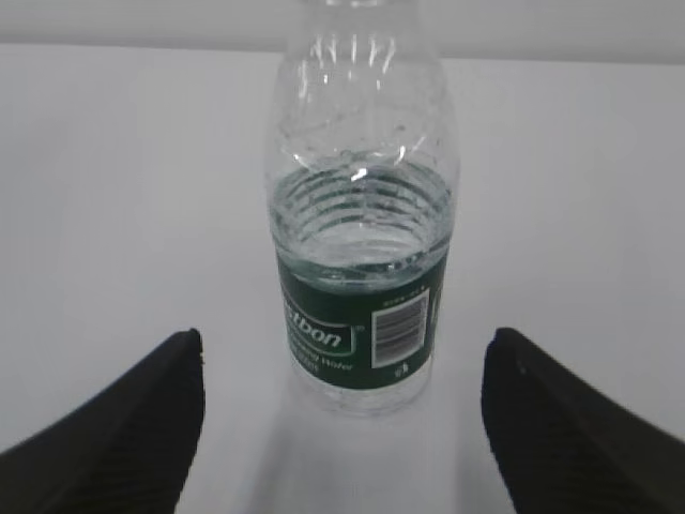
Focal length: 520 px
Q1. Point (444, 307) and point (271, 32): which is further from the camera?
A) point (444, 307) B) point (271, 32)
A1. B

Q2. What's the 3D distance point (444, 307) to point (228, 426)?
A) 0.054 metres B) 0.110 metres C) 0.027 metres
A2. B

Q3. How much farther from the viewer is point (594, 352) than point (181, 364)?
A) 0.202 metres B) 0.543 metres C) 0.332 metres D) 0.124 metres
A3. D

Q4. Is the distance from the camera to point (384, 423) greater than the distance to point (453, 53)?
A) Yes B) No
A4. B

Q5. the camera and point (228, 426) more than 0.09 metres apart?
A) Yes B) No
A5. A

Q6. In the actual world, point (453, 53) is how far from point (384, 423)?
A) 0.778 metres B) 0.373 metres C) 0.538 metres
A6. B

